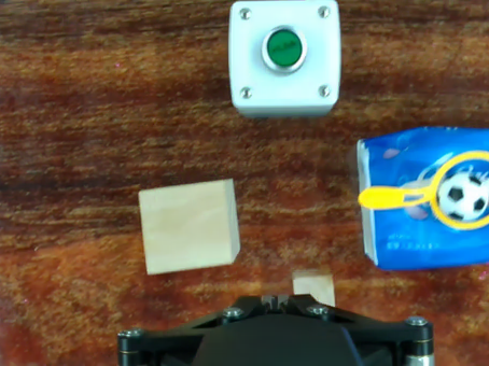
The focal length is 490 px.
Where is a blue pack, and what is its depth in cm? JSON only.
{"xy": [486, 219], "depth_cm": 36.4}
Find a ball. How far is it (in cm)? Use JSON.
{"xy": [462, 189], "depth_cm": 35.4}
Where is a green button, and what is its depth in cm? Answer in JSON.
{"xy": [285, 46], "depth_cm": 31.9}
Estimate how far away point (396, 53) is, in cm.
40.3
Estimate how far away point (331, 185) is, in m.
0.406
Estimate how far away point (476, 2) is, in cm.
40.1
